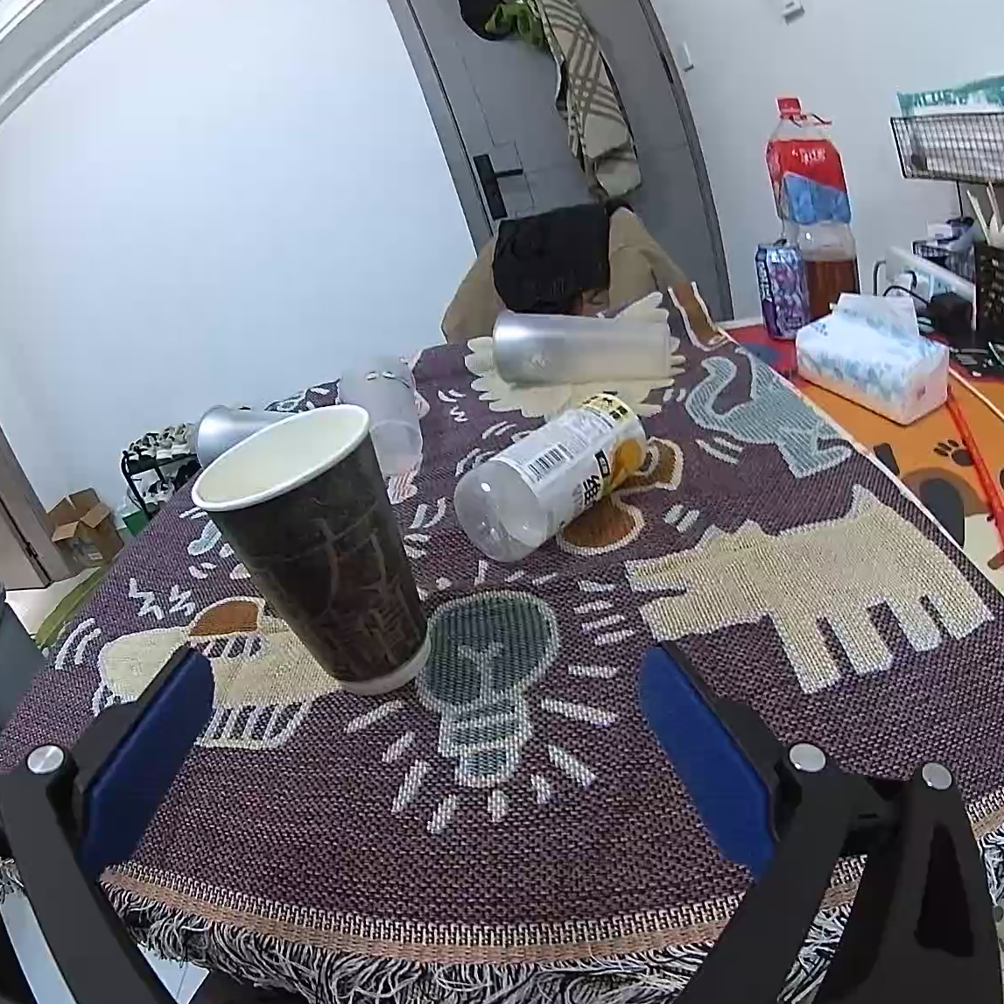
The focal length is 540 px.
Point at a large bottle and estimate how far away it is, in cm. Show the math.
Pixel: (523, 494)
Opposite edges: (526, 436), (578, 515)
Size in pixels = sqrt((578 - 526)^2 + (515 - 436)^2) = 95 px
Real size ≈ 5.9 cm
Distance = focal length * real size / size in pixels = 540 * 5.9 / 95 = 33.5 cm
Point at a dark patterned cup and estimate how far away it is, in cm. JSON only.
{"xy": [299, 502], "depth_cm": 20.6}
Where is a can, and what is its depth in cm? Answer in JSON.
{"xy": [781, 270], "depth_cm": 47.2}
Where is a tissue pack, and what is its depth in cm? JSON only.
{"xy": [868, 352], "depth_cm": 32.6}
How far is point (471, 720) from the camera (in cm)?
24.1
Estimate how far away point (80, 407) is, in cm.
219.6
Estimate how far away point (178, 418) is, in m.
2.19
